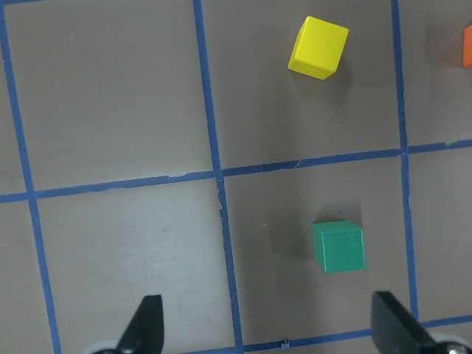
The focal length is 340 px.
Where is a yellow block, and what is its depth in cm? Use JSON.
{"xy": [320, 42], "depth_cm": 37.8}
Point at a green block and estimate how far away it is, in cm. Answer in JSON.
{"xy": [338, 243], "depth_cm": 39.7}
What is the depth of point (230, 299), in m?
0.45
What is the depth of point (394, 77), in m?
0.43
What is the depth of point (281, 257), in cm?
44.9
